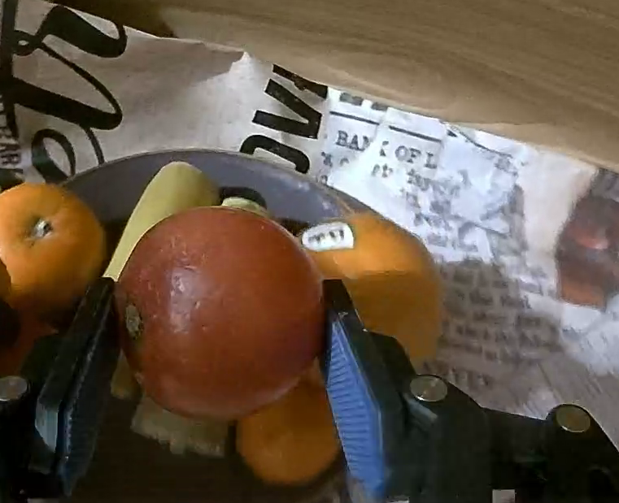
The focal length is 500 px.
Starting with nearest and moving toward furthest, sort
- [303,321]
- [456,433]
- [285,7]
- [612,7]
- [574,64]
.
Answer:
1. [456,433]
2. [303,321]
3. [612,7]
4. [574,64]
5. [285,7]

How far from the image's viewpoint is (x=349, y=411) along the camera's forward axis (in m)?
0.094

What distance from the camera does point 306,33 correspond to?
0.866ft

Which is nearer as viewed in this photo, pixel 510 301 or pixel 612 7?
pixel 612 7

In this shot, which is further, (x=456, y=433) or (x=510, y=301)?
(x=510, y=301)

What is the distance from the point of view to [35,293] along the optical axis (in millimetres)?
177

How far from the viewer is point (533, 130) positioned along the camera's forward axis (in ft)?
0.876

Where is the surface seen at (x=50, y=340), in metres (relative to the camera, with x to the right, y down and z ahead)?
(-0.050, 0.019, 0.089)

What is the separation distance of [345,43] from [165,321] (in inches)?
8.47

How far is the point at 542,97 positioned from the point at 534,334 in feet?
0.412

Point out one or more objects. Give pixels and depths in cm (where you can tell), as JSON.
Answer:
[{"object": "grey plate", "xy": [147, 170]}, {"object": "round red fruit", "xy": [220, 308], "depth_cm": 9.5}]

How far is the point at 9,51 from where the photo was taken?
19.9 cm

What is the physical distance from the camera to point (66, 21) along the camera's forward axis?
7.92 inches

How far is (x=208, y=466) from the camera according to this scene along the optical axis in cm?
17.9

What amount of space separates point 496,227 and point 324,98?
0.128 metres

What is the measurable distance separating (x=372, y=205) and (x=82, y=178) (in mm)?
162

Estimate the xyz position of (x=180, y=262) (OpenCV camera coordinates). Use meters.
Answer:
(-0.026, 0.002, 0.100)

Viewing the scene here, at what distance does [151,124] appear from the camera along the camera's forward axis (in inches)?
10.40
